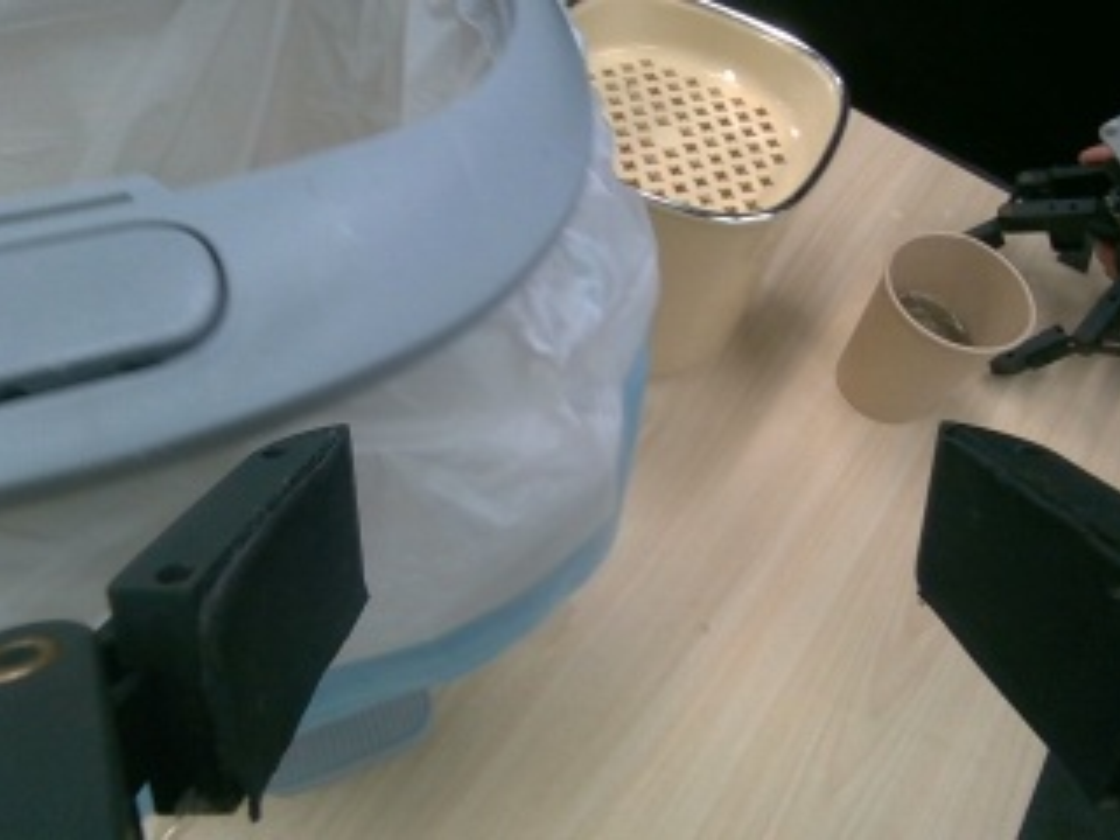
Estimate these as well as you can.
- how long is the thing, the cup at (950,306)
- Around 10.1 cm.
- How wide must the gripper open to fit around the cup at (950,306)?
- Around 6.5 cm.
